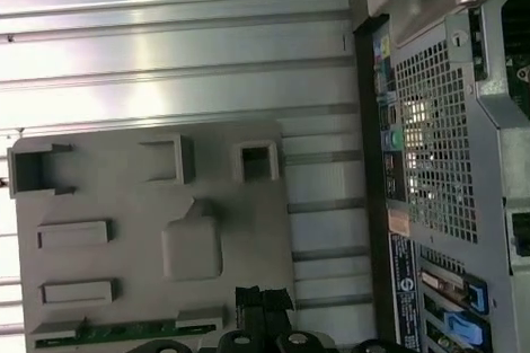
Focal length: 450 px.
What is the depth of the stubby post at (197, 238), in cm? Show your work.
Physical size ≈ 2.9 cm
Edge pixels: (161, 241), (218, 237)
Size in the image = √((218 − 161)² + (241 − 237)²) = 57 px
Depth = focal length × physical size / size in the image = 450 × 2.9 / 57 = 22.9 cm
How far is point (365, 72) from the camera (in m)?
0.354
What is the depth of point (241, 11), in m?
0.373
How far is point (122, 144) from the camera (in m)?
0.359
